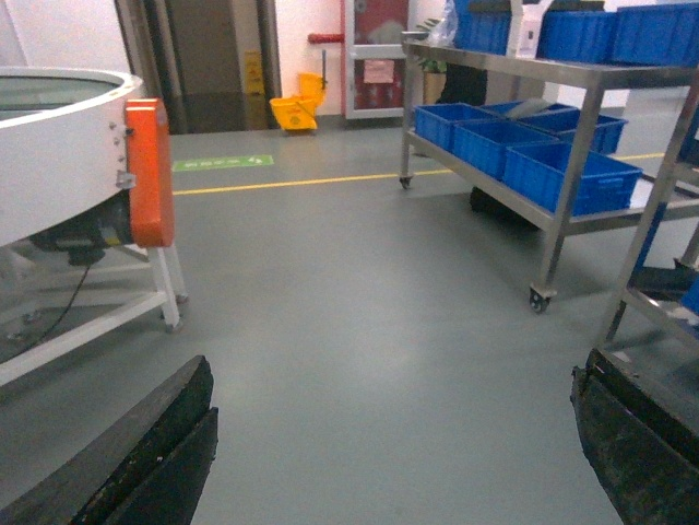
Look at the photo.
the surface at (118, 109) range from camera: 1.17 metres
the surface at (449, 143) camera depth: 2.31 metres
dist the surface at (449, 143) to the surface at (162, 240): 1.58 metres
